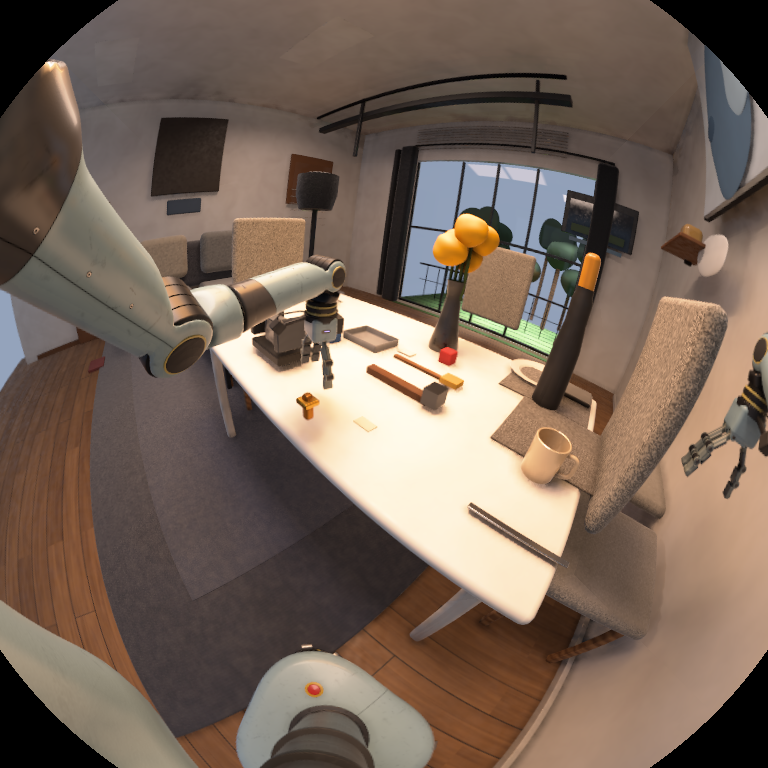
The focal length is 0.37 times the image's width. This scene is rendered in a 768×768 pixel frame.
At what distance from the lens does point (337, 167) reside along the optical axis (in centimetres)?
404.9

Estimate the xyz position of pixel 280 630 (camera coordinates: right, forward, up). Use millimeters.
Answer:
(-362, 670, -863)

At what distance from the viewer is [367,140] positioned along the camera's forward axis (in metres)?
4.023

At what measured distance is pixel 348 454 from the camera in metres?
0.544

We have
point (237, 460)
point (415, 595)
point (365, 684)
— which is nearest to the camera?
point (365, 684)

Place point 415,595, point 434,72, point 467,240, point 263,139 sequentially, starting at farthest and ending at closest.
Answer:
point 263,139 → point 434,72 → point 415,595 → point 467,240

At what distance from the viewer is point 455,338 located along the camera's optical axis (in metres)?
1.034

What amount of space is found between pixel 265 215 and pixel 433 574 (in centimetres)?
486.5

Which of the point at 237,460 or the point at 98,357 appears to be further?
the point at 98,357

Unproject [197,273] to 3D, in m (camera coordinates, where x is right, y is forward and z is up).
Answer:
(-2.407, 2.886, 1.426)

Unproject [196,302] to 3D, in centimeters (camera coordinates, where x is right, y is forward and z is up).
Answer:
(-20.6, 25.3, 9.0)

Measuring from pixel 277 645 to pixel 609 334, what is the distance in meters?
4.077

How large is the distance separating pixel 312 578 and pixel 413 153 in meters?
5.243

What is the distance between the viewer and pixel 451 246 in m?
0.829

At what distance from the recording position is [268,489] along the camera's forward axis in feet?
4.008

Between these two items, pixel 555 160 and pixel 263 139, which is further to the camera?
pixel 263 139

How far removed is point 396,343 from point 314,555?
0.913m

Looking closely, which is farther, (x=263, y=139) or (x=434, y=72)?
(x=263, y=139)

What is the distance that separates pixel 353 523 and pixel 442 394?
79.8 centimetres

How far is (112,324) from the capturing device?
0.448 ft

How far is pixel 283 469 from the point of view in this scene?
1350mm

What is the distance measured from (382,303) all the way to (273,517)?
4076mm

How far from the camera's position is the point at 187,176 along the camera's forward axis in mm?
2396
